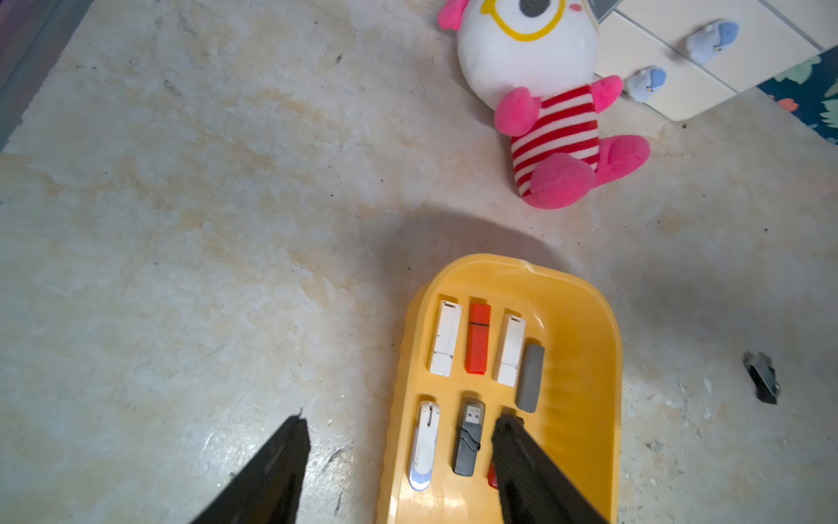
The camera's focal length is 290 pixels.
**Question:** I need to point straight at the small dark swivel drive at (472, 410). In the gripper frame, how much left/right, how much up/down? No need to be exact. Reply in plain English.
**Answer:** The sideways and vertical offset from the gripper's axis to the small dark swivel drive at (472, 410) is 5 cm right and 12 cm down.

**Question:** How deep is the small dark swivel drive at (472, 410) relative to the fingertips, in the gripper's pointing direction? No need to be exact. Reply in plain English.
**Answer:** The approach depth from the fingertips to the small dark swivel drive at (472, 410) is about 10 cm.

